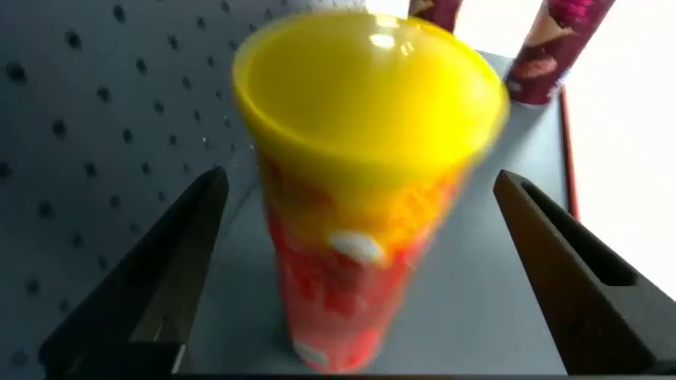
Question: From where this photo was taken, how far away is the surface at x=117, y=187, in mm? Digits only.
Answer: 191

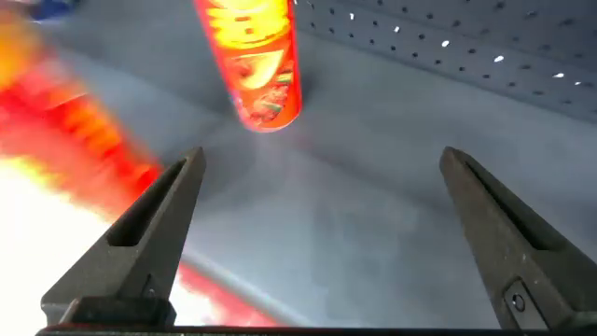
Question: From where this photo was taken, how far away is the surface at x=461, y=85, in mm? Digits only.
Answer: 342

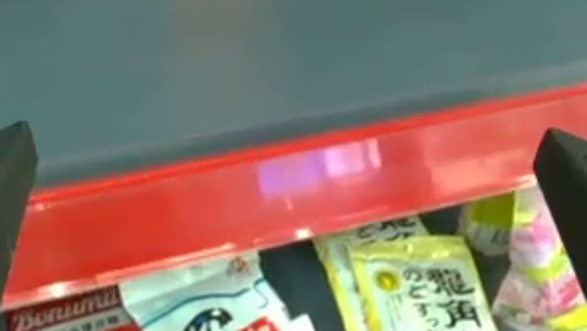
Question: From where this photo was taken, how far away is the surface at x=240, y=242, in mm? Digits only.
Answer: 249

